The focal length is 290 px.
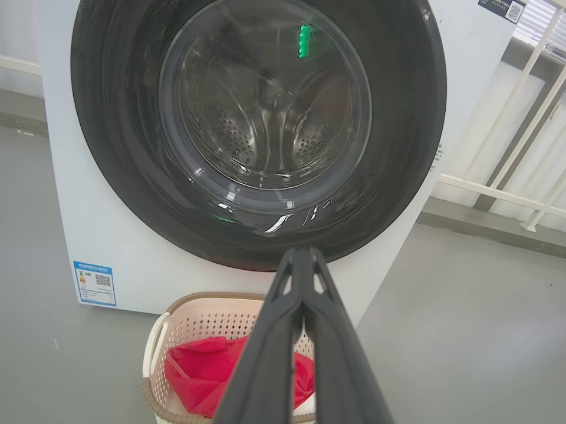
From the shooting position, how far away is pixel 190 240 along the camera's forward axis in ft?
1.59

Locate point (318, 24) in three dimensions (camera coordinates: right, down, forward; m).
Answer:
(0.046, -0.237, 0.367)

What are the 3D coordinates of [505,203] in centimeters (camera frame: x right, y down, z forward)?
(138.0, -5.6, 163.4)

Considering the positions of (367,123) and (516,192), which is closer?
(367,123)

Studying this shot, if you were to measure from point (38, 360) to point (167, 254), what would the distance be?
11.65 inches

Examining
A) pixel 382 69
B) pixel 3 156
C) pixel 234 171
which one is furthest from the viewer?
pixel 3 156

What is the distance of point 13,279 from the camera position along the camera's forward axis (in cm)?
66.1

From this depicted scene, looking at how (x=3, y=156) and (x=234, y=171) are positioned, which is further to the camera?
(x=3, y=156)

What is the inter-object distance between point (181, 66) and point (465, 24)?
39.0 centimetres

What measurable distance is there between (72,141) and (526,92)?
1.83 m

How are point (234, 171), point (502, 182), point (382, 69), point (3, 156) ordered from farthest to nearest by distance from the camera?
point (502, 182)
point (3, 156)
point (234, 171)
point (382, 69)

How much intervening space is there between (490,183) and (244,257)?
1686 mm

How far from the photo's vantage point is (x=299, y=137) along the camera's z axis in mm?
473

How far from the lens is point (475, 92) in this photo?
0.40 m

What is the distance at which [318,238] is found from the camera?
48.2 cm

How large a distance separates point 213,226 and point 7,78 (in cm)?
146.9

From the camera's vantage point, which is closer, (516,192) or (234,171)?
(234,171)

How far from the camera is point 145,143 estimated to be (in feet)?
1.41

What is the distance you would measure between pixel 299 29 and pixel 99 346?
653 millimetres

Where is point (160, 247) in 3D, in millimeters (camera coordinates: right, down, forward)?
(-220, 66, 541)

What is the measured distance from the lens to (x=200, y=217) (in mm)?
476

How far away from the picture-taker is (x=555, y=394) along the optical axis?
650mm

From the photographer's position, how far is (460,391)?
0.62 m
